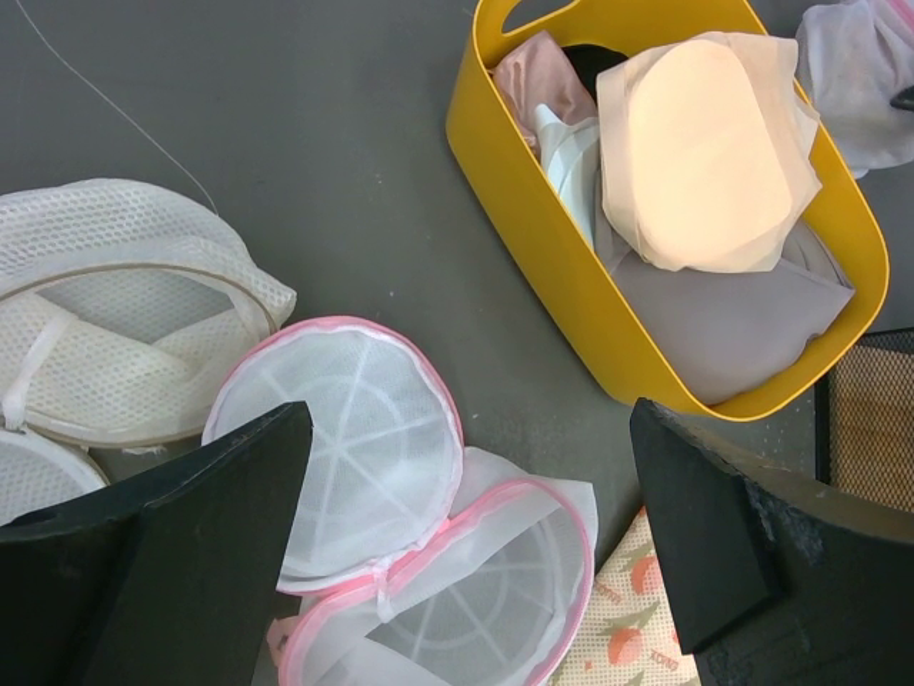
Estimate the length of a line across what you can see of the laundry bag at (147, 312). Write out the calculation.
Physical size ≈ 16.1 cm
Opposite edges: (147, 185), (147, 445)
Apparent size = 445 - 185 = 260 px
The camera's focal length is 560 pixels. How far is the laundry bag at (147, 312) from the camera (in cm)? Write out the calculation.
Distance from the camera = focal length × physical size / apparent size = 560 × 16.1 / 260 = 34.7 cm
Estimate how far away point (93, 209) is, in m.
0.33
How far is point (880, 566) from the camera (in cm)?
5.8
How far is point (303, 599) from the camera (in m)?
0.33
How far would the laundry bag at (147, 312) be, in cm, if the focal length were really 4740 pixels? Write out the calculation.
Distance from the camera = focal length × physical size / apparent size = 4740 × 16.1 / 260 = 293.5 cm
